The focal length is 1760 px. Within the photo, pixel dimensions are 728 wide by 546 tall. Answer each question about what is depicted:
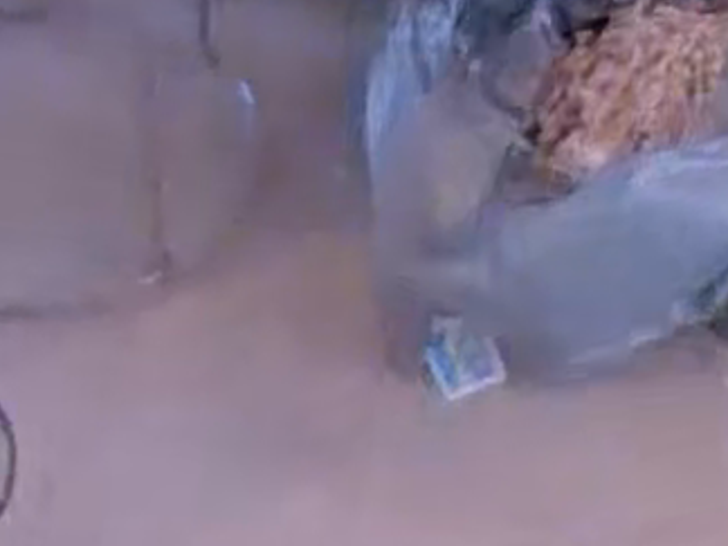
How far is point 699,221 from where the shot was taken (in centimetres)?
116.4

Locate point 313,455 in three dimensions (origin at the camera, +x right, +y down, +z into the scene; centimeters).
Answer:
(-3.6, 13.1, 127.5)

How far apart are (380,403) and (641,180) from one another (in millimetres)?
256

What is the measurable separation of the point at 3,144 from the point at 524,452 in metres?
0.546

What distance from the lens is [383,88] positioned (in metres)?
1.324

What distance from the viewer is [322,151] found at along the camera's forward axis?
1334 millimetres

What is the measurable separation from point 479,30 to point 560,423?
12.82 inches

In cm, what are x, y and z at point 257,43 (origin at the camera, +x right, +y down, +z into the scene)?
(-8.3, -17.9, 139.0)

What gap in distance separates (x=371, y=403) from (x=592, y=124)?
277mm

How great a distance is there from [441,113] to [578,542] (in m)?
0.352

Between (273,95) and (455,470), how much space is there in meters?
0.335

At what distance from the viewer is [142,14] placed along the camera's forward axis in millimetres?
1512

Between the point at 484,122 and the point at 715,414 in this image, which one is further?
the point at 484,122

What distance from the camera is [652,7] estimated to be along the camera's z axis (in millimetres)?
1352

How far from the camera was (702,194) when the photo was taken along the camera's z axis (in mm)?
1159

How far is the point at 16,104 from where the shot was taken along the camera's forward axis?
4.898 feet

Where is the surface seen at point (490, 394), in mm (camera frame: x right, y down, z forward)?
(89, 85, 1227)

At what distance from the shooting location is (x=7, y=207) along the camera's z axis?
4.805ft

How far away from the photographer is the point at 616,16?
4.429ft
